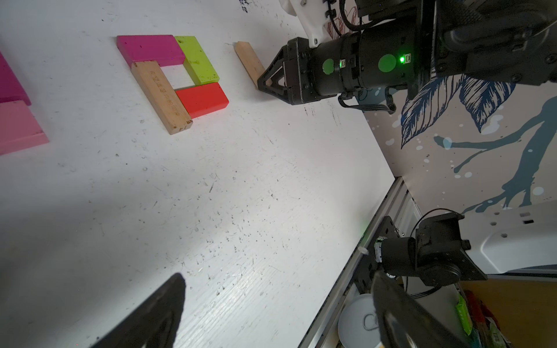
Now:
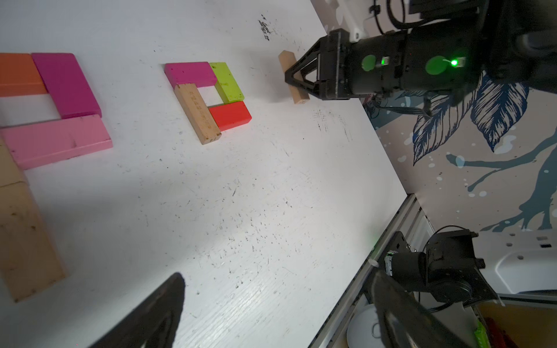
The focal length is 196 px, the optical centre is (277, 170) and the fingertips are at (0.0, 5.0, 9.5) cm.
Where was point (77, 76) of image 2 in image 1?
out of view
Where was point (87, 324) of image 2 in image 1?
out of view
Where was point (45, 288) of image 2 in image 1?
out of view
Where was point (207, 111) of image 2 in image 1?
[174, 95]
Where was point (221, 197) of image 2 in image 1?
[195, 195]
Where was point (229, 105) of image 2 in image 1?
[201, 87]
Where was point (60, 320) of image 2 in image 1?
out of view
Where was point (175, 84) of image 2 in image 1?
[131, 61]
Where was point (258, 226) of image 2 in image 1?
[240, 224]
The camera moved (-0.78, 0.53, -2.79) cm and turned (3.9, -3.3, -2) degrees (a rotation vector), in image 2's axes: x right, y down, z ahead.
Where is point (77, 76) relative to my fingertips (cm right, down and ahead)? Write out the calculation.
Match in image 1: out of view, so can't triangulate
Estimated depth ~ 18.6 cm
Right of the camera ~ -19.1 cm
Down from the camera ~ -8.4 cm
From the fingertips = (right, down, depth) - fingertips = (-19.1, -8.4, 18.6) - (0.0, 5.0, 9.5) = (-19.1, -13.4, 9.1) cm
If I closed now, would that point be between the fingertips? no
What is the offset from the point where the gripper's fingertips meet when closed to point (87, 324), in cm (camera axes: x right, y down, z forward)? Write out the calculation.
Match in image 1: out of view, so can't triangulate
Estimated depth ~ 15.1 cm
Right of the camera ~ -14.7 cm
Down from the camera ~ 11.2 cm
From the fingertips = (right, down, depth) - fingertips = (-14.7, 11.2, 15.1) - (0.0, 5.0, 9.5) = (-14.7, 6.2, 5.6) cm
If I closed now, would that point be between the fingertips? no
